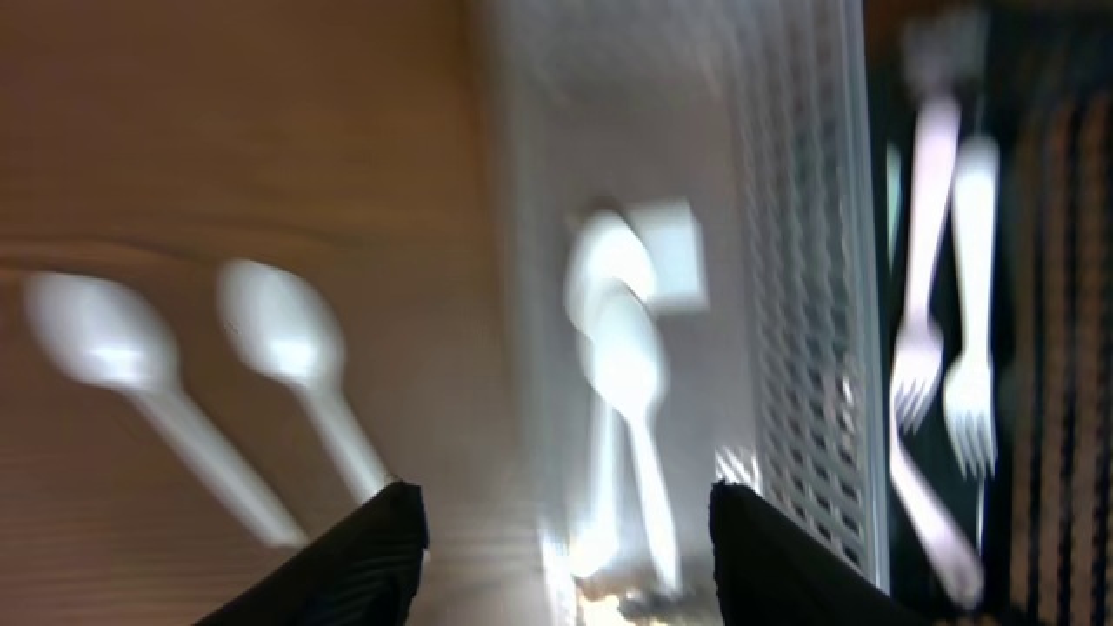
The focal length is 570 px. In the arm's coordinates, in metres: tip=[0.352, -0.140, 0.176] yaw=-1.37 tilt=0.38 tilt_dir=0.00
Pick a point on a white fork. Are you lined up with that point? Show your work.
White fork: at (917, 355)
Where the gripper would land: (528, 348)
Error right in the picture ≈ 0.199 m
Error up in the picture ≈ -0.003 m
Picture right, in the arm's axes = (cos(yaw), sin(yaw)) = (cos(-1.37), sin(-1.37)) = (0.199, -0.980)
Picture up, in the arm's axes = (-sin(yaw), cos(yaw)) = (0.980, 0.199)
Move = error right × picture right + error up × picture up = 0.199 × (0.199, -0.980) + (-0.003) × (0.980, 0.199) = (0.037, -0.196) m
Goal = tip + move = (0.352, -0.140) + (0.037, -0.196) = (0.389, -0.336) m
Distance to move = √(0.037² + (-0.196)²) = 0.199 m
Lined up (within 0.02 m)? 0.199 ≥ 0.02, so no
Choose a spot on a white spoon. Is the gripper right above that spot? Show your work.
White spoon: at (101, 332)
Where the gripper would land: (528, 348)
Error right in the picture ≈ -0.205 m
Error up in the picture ≈ 0.008 m
Picture right, in the arm's axes = (cos(yaw), sin(yaw)) = (cos(-1.37), sin(-1.37)) = (0.199, -0.980)
Picture up, in the arm's axes = (-sin(yaw), cos(yaw)) = (0.980, 0.199)
Move = error right × picture right + error up × picture up = -0.205 × (0.199, -0.980) + 0.008 × (0.980, 0.199) = (-0.033, 0.202) m
Goal = tip + move = (0.352, -0.140) + (-0.033, 0.202) = (0.319, 0.062) m
Distance to move = √((-0.033)² + 0.202²) = 0.205 m
Lined up (within 0.02 m)? 0.205 ≥ 0.02, so no
